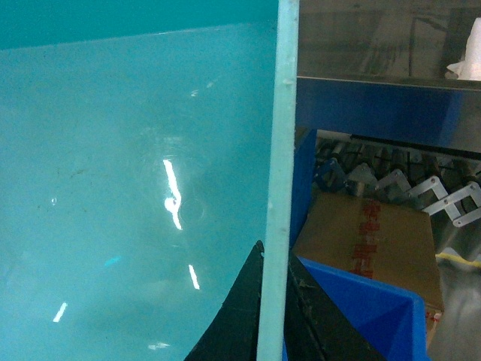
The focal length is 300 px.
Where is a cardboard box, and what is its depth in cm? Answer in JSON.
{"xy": [368, 241], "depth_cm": 87.9}
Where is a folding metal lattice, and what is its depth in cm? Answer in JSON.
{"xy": [448, 201], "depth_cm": 98.9}
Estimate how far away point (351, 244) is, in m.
0.86
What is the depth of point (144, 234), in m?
0.17
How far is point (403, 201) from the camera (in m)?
1.05
